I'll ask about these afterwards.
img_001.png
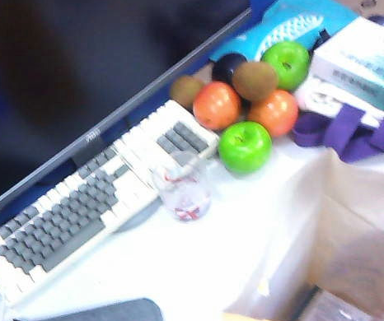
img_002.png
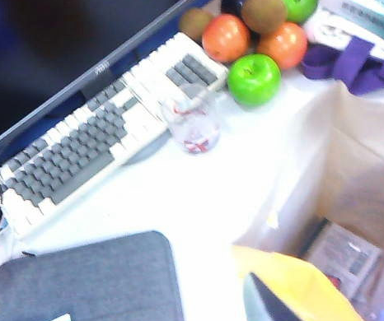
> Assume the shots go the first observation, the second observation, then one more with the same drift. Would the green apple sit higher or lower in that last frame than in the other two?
higher
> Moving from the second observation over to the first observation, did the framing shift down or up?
up
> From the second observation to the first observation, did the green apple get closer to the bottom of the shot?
yes
